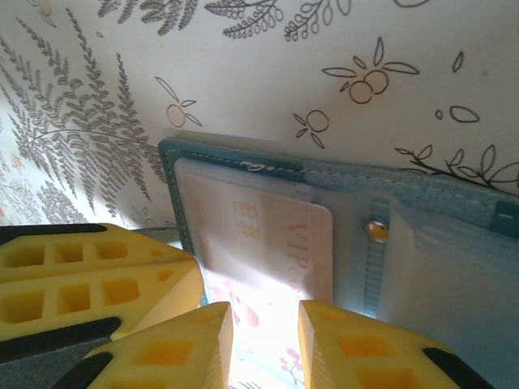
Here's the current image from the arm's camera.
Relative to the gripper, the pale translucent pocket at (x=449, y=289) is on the right.
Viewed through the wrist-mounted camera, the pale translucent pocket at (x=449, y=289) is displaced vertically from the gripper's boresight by 1 inch up.
